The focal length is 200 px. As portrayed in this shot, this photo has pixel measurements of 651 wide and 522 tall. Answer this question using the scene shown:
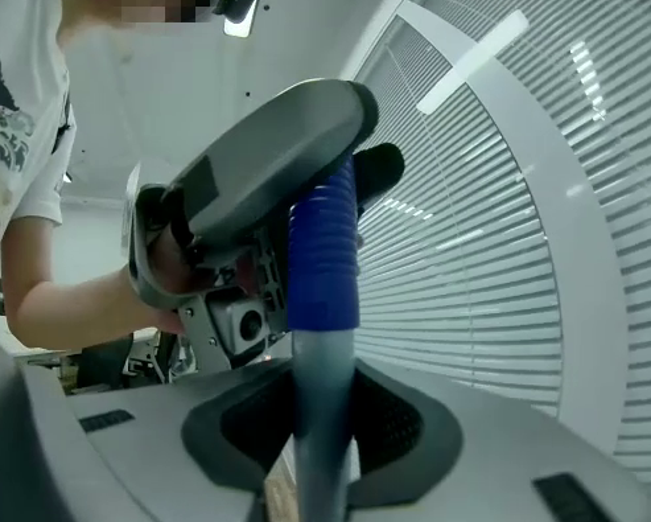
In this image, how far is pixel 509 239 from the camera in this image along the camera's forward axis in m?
0.657

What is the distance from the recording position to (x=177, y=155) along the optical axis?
2616 millimetres

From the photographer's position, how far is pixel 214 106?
2.056 metres

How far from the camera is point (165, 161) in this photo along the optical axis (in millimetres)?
2657

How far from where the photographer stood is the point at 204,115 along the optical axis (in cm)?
214.4

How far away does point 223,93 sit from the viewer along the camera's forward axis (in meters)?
1.907

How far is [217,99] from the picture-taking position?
197.3 centimetres

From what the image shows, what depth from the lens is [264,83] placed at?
1950 millimetres
